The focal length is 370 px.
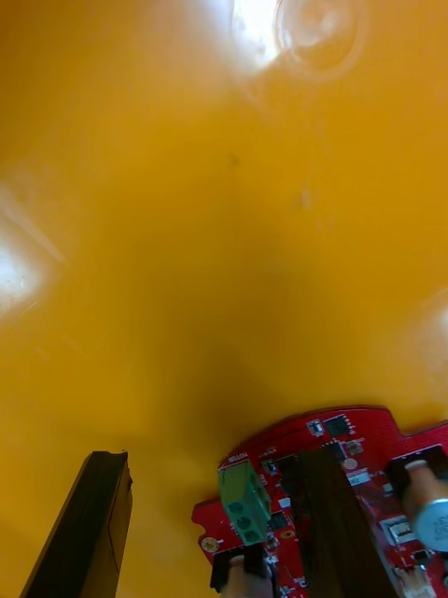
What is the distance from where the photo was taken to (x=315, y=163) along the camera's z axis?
0.266ft

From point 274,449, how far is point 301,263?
0.056m

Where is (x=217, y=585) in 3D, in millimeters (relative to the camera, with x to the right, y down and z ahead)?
(1, 90, 111)

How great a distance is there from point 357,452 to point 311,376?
27 mm

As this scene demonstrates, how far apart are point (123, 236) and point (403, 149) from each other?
2.62 inches

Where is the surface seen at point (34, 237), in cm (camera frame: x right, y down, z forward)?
(-4.5, -1.3, 9.1)

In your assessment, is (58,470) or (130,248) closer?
(130,248)

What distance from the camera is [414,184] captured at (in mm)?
82

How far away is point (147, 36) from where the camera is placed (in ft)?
0.242

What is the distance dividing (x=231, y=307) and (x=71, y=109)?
5.9 cm

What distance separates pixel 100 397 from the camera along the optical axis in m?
0.107

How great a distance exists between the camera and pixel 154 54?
7.5 centimetres

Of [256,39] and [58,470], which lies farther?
[58,470]

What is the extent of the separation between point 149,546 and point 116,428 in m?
0.054

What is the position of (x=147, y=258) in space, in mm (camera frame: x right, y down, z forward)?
(-17, -8, 91)

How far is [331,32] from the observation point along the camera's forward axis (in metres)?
0.072

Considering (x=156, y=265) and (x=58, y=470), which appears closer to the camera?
(x=156, y=265)

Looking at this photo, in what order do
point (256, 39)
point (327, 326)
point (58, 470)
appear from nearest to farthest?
point (256, 39), point (327, 326), point (58, 470)

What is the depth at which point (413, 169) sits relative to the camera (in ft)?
0.264

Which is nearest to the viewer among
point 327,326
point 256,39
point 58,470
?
point 256,39

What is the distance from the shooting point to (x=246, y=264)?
9.1 cm

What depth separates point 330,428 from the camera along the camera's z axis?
4.08 inches

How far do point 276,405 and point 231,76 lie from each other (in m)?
0.084
